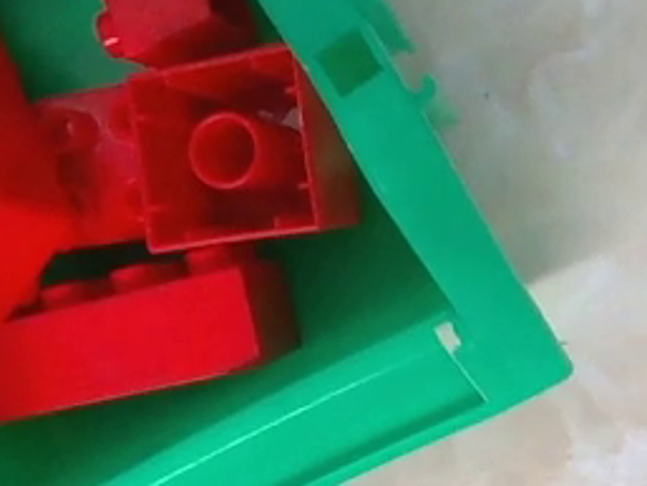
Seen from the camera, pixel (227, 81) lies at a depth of seventeen centimetres.
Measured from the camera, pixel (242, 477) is eighteen centimetres away.
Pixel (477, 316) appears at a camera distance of fifteen centimetres.
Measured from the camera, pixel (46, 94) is twenty-two centimetres away.
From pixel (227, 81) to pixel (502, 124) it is six centimetres.
